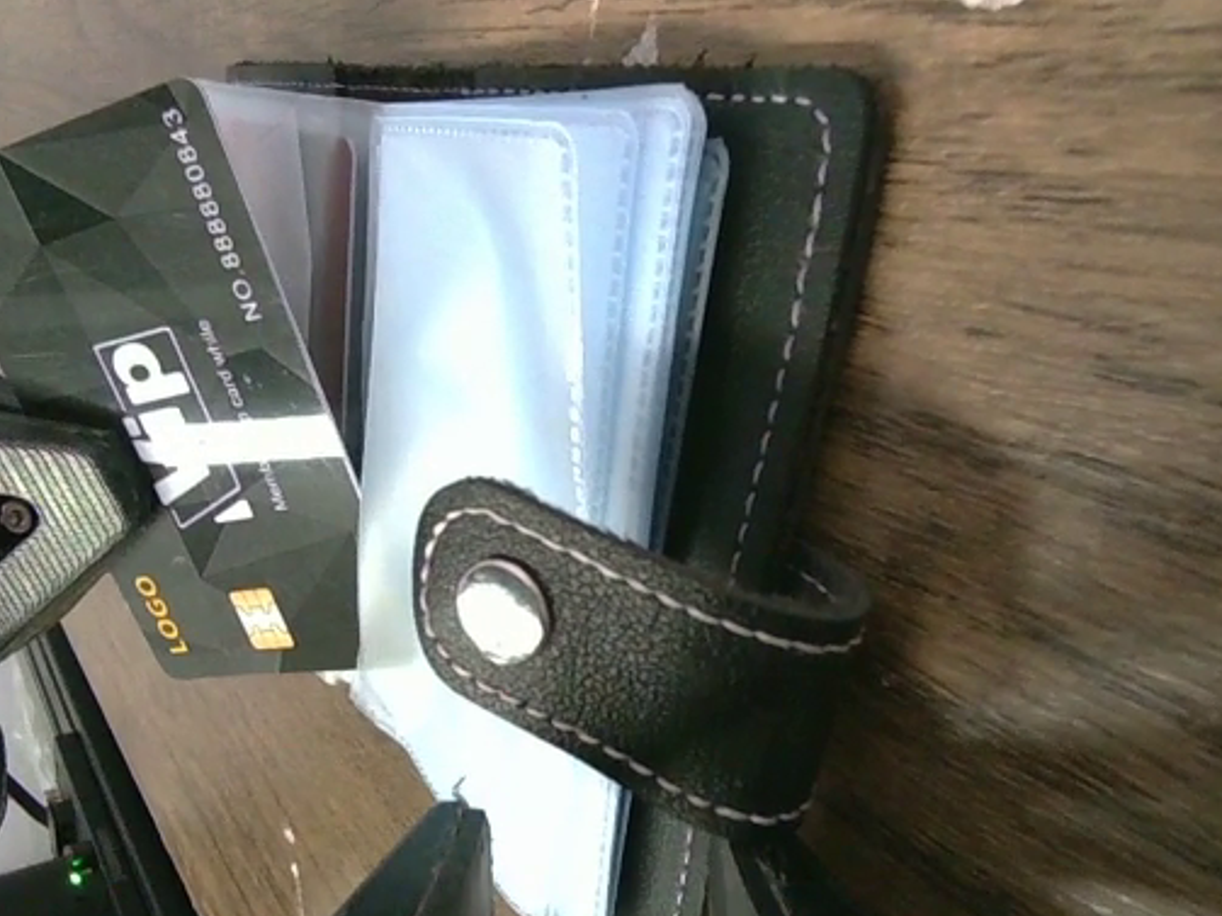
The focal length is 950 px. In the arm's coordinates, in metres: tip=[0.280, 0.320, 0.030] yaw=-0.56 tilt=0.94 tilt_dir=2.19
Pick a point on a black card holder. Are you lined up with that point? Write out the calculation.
Black card holder: at (800, 132)
Where the gripper would land if lowered vertically: (684, 825)
Gap right in the image: about 0.015 m
Gap up in the image: about 0.068 m
Image right, in the arm's axes = (cos(yaw), sin(yaw)) = (cos(-0.56), sin(-0.56)) = (0.847, -0.531)
Image up, in the arm's axes = (-sin(yaw), cos(yaw)) = (0.531, 0.847)
Move = gap right * image right + gap up * image up = 0.015 * (0.847, -0.531) + 0.068 * (0.531, 0.847) = (0.049, 0.050) m
Target = tip + move = (0.280, 0.320) + (0.049, 0.050) = (0.329, 0.370) m
Length of the move = sqrt(0.049^2 + 0.050^2) = 0.070 m
Lined up (within 0.02 m)? 0.070 >= 0.02, so no
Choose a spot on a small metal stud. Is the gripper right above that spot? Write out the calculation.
Small metal stud: at (504, 611)
Where the gripper would land if lowered vertically: (684, 825)
Gap right in the image: about 0.002 m
Gap up in the image: about 0.027 m
Image right, in the arm's axes = (cos(yaw), sin(yaw)) = (cos(-0.56), sin(-0.56)) = (0.847, -0.531)
Image up, in the arm's axes = (-sin(yaw), cos(yaw)) = (0.531, 0.847)
Move = gap right * image right + gap up * image up = 0.002 * (0.847, -0.531) + 0.027 * (0.531, 0.847) = (0.016, 0.022) m
Target = tip + move = (0.280, 0.320) + (0.016, 0.022) = (0.296, 0.342) m
Length of the move = sqrt(0.016^2 + 0.022^2) = 0.027 m
Lined up (within 0.02 m)? 0.027 >= 0.02, so no
